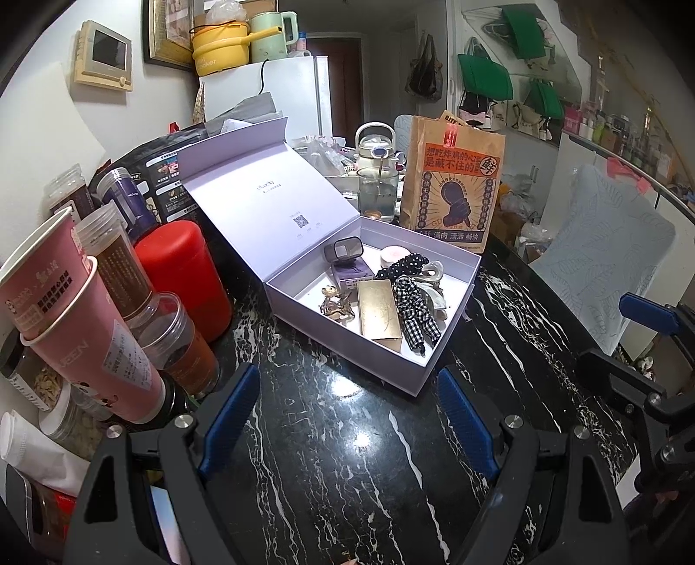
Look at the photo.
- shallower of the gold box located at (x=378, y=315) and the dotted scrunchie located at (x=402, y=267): gold box
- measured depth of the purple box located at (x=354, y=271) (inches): 14.8
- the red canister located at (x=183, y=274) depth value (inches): 10.3
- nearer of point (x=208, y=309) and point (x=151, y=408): point (x=151, y=408)
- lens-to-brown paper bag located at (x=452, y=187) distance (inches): 15.1
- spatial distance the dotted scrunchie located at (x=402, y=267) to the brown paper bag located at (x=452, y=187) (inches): 6.7
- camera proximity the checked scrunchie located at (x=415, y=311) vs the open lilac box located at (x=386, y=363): open lilac box
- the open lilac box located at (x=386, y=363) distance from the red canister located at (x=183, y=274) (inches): 9.7
